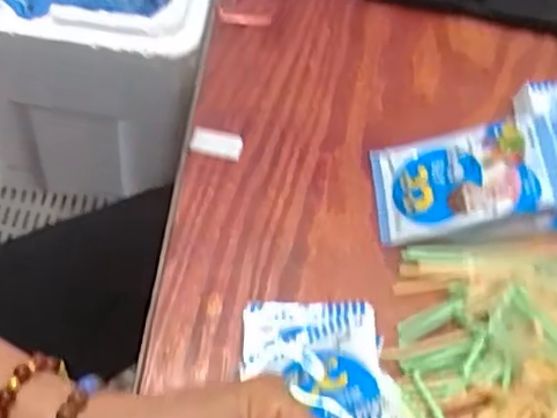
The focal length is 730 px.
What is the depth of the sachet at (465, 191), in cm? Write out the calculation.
Edge pixels: (376, 217), (534, 177)
True span ~ 9.9 cm
Span in pixels = sqrt((534 - 376)**2 + (217 - 177)**2) = 163 px
Distance from the camera = focal length * true span / span in pixels = 730 * 9.9 / 163 = 44.3 cm
